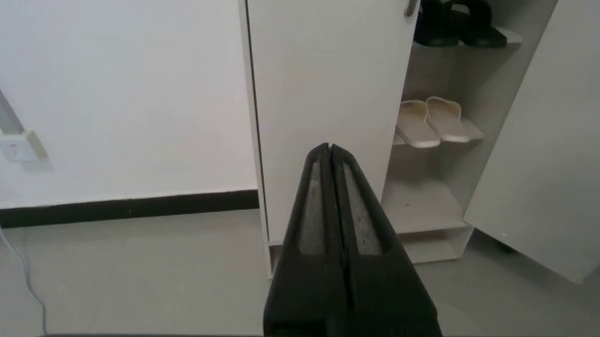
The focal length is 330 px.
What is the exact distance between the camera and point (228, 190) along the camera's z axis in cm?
94.0

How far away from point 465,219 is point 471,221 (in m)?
0.014

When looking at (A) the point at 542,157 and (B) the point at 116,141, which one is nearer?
(A) the point at 542,157

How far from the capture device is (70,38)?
66.5cm

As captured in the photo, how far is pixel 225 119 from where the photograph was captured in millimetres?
811

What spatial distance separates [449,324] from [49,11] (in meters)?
1.058

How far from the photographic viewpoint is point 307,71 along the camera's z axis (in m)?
0.472

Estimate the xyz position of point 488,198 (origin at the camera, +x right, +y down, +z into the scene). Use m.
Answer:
(0.403, 0.064, 0.692)

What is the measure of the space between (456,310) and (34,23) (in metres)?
1.087

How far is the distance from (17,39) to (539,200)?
1071 mm

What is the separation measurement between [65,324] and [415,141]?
0.861 m

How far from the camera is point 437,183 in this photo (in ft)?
2.875

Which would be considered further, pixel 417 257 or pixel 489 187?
pixel 417 257

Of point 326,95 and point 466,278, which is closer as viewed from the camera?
point 326,95

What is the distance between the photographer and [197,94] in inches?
30.14

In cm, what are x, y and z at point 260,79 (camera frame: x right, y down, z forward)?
(-5.6, -12.7, 46.4)

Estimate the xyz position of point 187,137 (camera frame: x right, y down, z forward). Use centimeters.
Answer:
(-28.4, -7.8, 82.8)

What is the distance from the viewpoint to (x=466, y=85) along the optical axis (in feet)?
2.435

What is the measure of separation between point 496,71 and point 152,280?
0.909m

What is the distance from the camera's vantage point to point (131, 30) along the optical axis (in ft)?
2.195

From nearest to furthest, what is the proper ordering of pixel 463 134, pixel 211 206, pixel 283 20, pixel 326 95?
pixel 283 20 < pixel 326 95 < pixel 463 134 < pixel 211 206

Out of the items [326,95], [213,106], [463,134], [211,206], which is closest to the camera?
[326,95]

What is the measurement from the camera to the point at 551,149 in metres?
0.566
